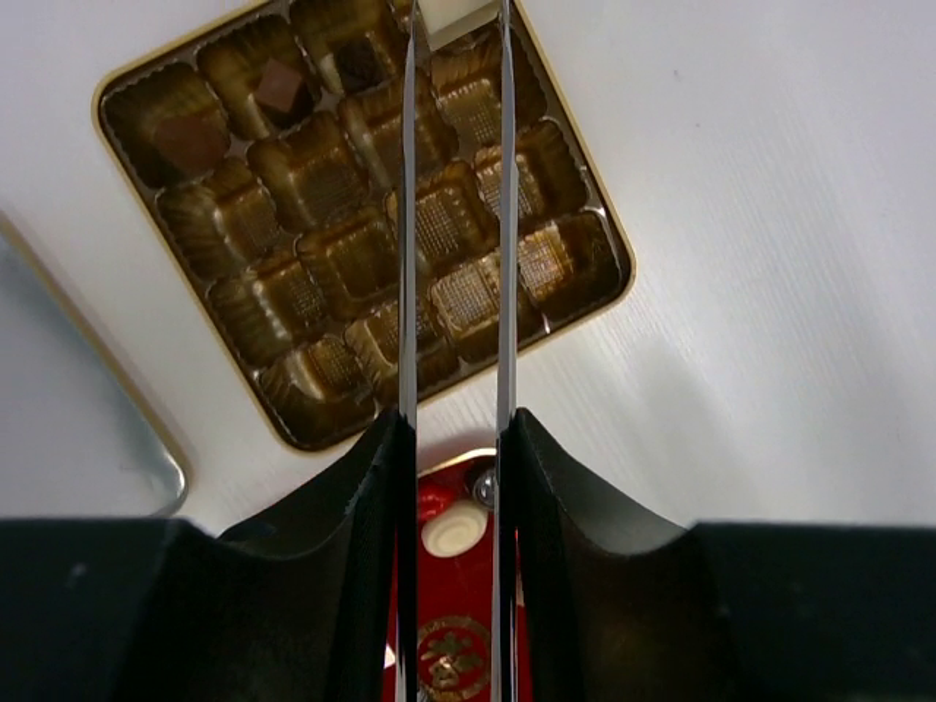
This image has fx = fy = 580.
**Question:** How far ahead of the fingertips, along the approach axis, is the chocolate near (190, 142)? (Unit: centimetres)
**Answer:** 15.8 cm

**Question:** Left or right: where is the chocolate near (190, 142) relative to the jaws?
**Answer:** left

